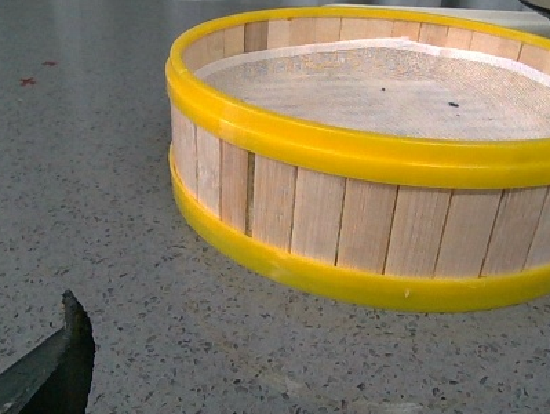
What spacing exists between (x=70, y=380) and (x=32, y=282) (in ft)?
0.444

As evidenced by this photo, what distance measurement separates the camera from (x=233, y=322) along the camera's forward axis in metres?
0.196

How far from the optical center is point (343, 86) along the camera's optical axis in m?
0.343

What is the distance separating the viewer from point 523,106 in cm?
31.7

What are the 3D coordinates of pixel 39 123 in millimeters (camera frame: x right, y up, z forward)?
(-147, 52, 341)

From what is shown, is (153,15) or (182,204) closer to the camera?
(182,204)

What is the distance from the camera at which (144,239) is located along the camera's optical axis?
0.236 metres

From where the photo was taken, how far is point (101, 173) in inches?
11.29

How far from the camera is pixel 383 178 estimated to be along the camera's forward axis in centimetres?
17.7

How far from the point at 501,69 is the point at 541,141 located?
0.565 feet

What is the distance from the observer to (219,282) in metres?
0.215

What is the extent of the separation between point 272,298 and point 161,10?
549 mm

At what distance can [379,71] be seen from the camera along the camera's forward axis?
1.179 ft

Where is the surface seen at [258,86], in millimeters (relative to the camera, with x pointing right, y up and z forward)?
(-10, 72, 330)

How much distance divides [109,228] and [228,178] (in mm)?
67

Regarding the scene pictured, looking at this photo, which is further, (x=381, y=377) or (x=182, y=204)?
(x=182, y=204)

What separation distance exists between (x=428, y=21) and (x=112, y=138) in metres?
0.211

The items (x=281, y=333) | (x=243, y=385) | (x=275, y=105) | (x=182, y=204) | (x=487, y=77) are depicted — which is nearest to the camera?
(x=243, y=385)

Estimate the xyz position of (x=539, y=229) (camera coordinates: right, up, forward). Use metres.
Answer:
(0.094, -0.008, 0.195)

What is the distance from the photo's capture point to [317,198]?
0.190 meters

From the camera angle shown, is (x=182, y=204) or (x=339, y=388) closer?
(x=339, y=388)

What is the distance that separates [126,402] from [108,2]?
0.633 metres

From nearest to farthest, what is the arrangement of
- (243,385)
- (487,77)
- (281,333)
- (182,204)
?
(243,385) < (281,333) < (182,204) < (487,77)
